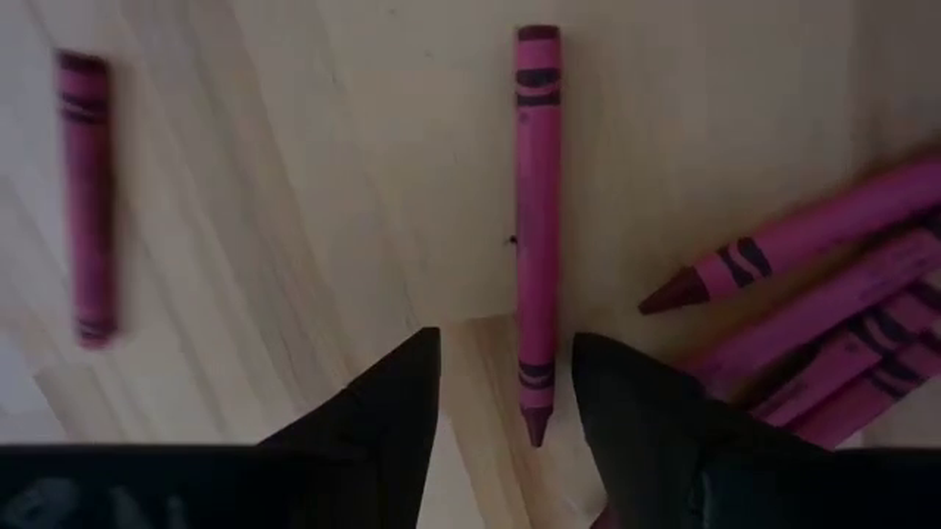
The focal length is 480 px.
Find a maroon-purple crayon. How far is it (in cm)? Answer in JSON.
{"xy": [83, 72], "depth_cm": 11.0}
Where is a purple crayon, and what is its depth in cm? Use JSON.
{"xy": [537, 37], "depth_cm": 8.6}
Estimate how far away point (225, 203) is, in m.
0.117
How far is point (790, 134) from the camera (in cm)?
8.7
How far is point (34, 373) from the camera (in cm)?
15.2
